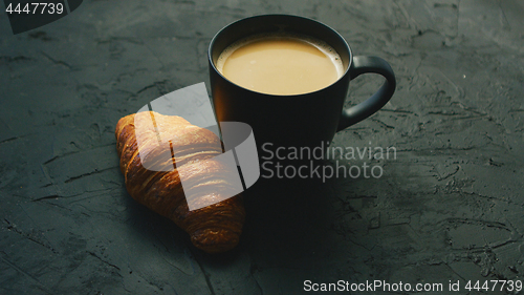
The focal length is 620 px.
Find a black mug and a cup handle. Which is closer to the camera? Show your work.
Black mug: at (295, 109), depth ≈ 35.1 cm
Cup handle: at (374, 99), depth ≈ 38.8 cm
Depths: 35.1 < 38.8
Closer: black mug
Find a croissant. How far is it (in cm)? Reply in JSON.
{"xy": [169, 183], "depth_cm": 37.4}
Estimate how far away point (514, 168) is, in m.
0.420
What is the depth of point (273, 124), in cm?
35.9
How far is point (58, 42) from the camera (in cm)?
50.6
